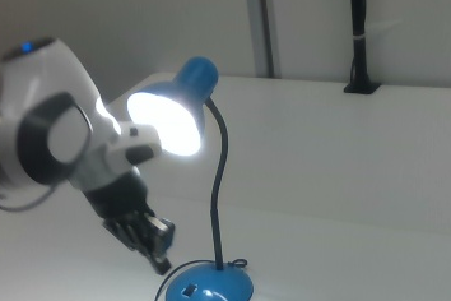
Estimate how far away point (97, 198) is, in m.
0.958
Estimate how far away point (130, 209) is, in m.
0.973
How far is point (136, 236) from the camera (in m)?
1.013
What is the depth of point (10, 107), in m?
0.820
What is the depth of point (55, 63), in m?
0.854
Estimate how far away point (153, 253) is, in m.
1.039
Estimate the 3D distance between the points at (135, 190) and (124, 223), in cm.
6.9
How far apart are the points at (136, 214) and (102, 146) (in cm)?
11.0
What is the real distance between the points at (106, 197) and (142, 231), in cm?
7.6
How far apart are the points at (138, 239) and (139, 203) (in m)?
0.060
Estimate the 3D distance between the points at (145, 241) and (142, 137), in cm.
15.7
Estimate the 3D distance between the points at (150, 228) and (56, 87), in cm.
23.3
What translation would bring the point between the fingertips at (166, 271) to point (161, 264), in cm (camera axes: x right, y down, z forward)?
-0.4, -0.9, -2.3
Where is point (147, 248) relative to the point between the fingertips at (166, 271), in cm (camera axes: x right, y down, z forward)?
-2.0, -3.2, -5.3
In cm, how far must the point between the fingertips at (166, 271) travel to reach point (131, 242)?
7.1
